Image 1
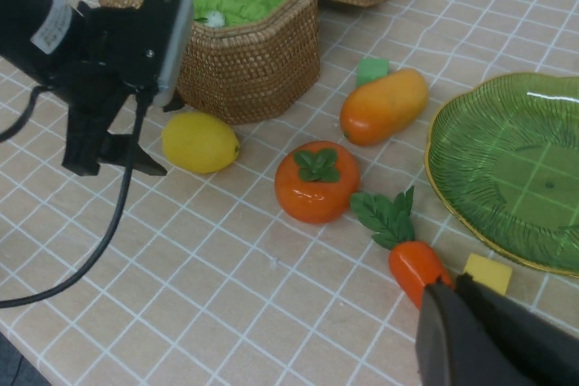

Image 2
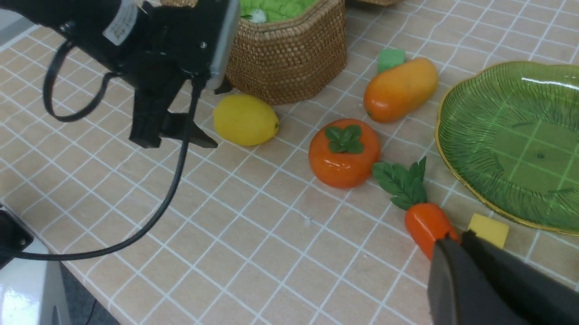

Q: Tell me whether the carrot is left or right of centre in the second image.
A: Right.
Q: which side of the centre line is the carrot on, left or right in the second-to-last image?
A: Right.
